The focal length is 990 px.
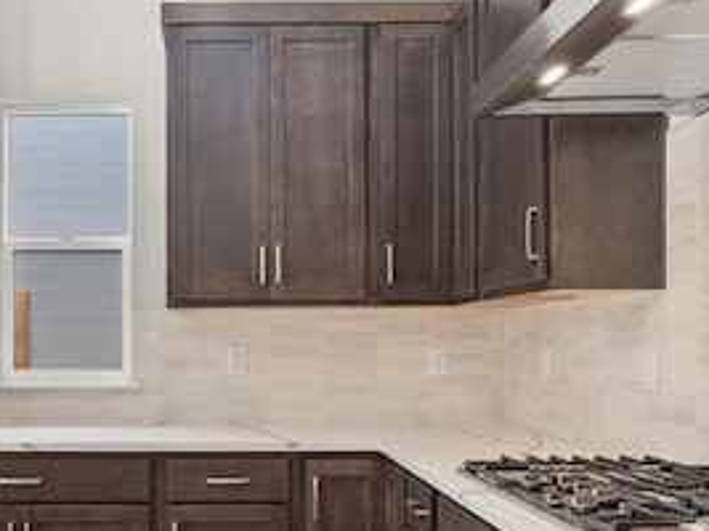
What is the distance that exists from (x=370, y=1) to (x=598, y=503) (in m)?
2.63

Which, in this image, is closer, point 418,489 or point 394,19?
point 418,489

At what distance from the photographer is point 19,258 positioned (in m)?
3.92

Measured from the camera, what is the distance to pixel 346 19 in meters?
3.73

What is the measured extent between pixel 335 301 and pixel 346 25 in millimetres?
1014

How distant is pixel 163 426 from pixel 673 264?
6.70 feet

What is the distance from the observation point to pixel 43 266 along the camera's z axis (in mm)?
3936

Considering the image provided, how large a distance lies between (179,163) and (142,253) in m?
0.53

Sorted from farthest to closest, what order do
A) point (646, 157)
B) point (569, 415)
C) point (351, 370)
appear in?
point (351, 370) → point (569, 415) → point (646, 157)

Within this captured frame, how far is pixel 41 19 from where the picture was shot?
3982 millimetres

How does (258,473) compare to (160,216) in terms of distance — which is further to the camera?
(160,216)

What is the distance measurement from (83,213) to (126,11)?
84cm

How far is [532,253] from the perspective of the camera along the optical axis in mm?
2850

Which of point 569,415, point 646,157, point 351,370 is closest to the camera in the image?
point 646,157

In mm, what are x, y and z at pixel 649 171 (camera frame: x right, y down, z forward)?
(776, -246, 2833)

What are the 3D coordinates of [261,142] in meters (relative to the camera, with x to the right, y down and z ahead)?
(-0.35, -0.45, 3.66)

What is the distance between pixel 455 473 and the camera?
2.50 metres

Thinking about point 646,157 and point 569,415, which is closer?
point 646,157

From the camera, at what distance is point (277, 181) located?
3.66m

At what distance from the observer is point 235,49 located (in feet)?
12.0

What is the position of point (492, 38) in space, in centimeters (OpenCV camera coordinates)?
(41, -69, 322)

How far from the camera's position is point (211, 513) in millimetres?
3268

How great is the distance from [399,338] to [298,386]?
1.49 ft
